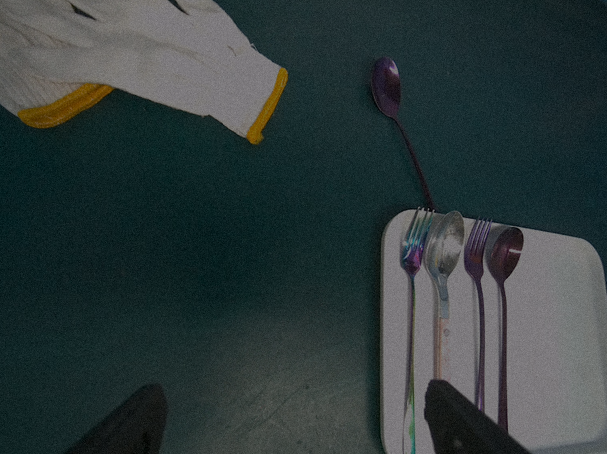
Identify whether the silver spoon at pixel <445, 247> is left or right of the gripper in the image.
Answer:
Right
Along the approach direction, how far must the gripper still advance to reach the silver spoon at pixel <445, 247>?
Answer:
Around 15.4 centimetres
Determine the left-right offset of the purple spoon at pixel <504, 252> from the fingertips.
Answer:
Right by 21.3 centimetres
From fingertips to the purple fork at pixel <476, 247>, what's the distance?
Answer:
Around 26.5 centimetres
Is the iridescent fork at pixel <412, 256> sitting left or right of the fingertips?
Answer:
Right
